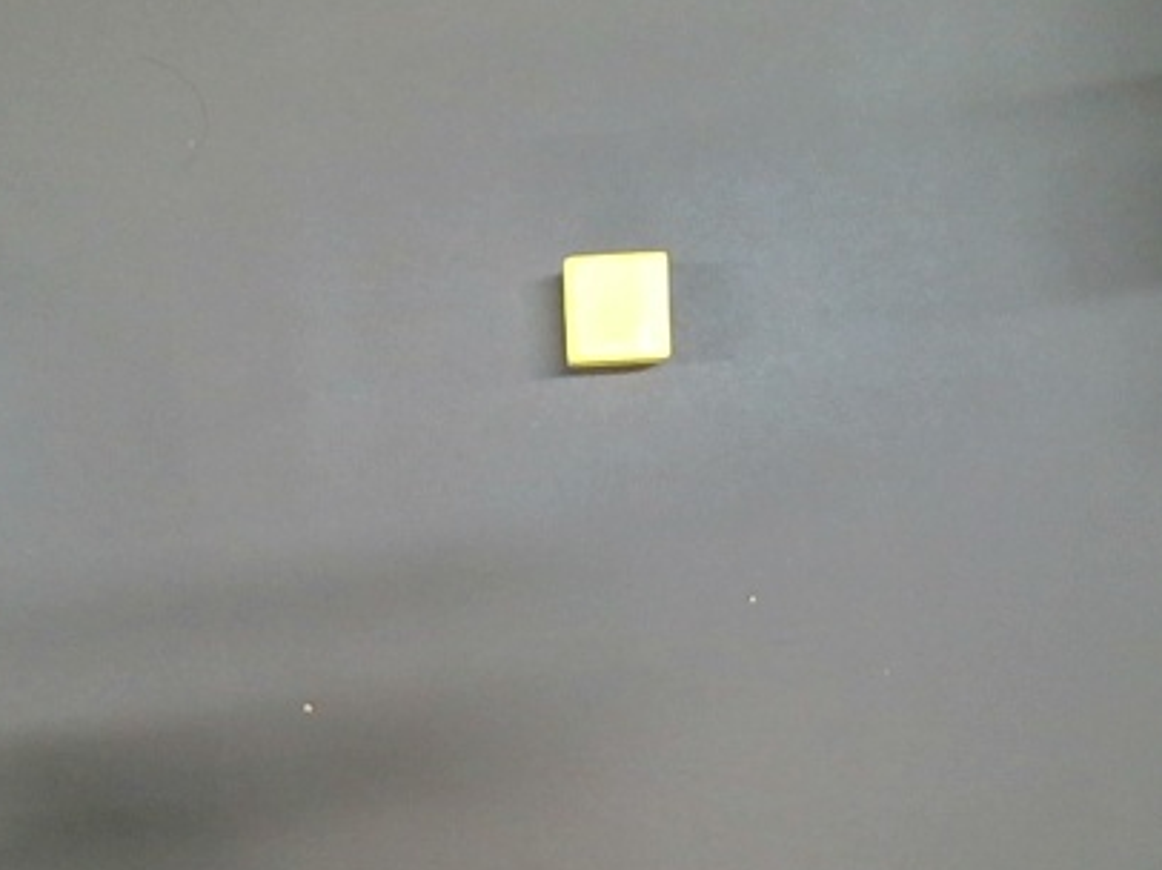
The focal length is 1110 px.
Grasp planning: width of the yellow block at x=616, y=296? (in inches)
about 2 in
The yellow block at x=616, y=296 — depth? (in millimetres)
about 514 mm
